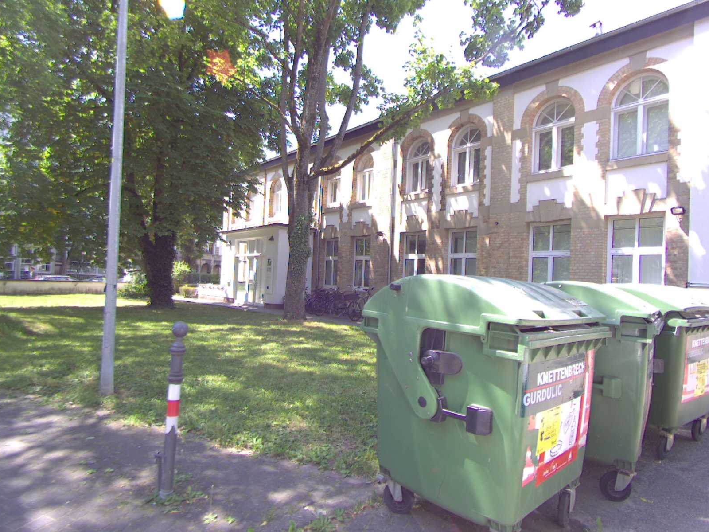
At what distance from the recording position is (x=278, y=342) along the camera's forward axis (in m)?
7.98

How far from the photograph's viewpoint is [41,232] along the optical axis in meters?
12.8

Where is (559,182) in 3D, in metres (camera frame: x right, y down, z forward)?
(5.73, -2.26, 12.64)

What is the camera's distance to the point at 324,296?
17796mm

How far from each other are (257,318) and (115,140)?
23.9 ft

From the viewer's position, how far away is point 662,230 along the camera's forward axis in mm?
10721

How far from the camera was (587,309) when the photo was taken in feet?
9.55

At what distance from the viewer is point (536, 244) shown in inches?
540

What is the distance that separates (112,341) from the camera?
23.5 feet

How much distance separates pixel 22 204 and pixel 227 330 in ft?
29.2

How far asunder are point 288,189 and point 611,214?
8869 mm

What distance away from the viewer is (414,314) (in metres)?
2.40

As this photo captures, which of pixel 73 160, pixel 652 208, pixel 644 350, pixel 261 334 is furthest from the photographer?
pixel 73 160

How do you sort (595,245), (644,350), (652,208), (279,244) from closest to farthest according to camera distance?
(644,350)
(652,208)
(595,245)
(279,244)

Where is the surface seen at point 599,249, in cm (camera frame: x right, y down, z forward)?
(637, -42, 1173)

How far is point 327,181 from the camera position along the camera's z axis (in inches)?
827

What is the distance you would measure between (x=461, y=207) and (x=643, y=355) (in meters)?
11.4

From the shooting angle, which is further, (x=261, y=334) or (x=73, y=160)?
(x=73, y=160)

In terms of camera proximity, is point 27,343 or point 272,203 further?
point 272,203

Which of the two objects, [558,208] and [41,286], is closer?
[558,208]

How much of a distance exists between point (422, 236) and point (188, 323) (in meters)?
9.90

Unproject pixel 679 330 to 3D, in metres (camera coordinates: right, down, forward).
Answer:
(2.77, 0.53, 3.88)

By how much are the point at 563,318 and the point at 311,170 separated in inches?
392
